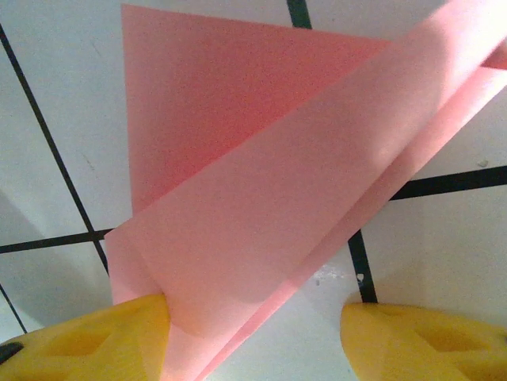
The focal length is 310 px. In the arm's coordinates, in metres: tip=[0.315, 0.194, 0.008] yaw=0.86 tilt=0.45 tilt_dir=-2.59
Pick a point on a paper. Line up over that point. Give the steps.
Paper: at (261, 182)
Going straight down, the gripper lands at: (260, 309)
Gap right in the picture: about 0.002 m
Gap up in the picture: about 0.040 m
Picture right, in the arm's axes = (cos(yaw), sin(yaw)) = (cos(0.86), sin(0.86)) = (0.652, 0.758)
Picture up, in the arm's axes = (-sin(yaw), cos(yaw)) = (-0.758, 0.652)
Move = gap right * picture right + gap up * picture up = 0.002 * (0.652, 0.758) + 0.040 * (-0.758, 0.652) = (-0.029, 0.028) m
Goal = tip + move = (0.315, 0.194) + (-0.029, 0.028) = (0.286, 0.222) m
Distance to move = sqrt((-0.029)^2 + 0.028^2) = 0.040 m
Lined up before the move (within 0.02 m)? 0.040 >= 0.02, so no
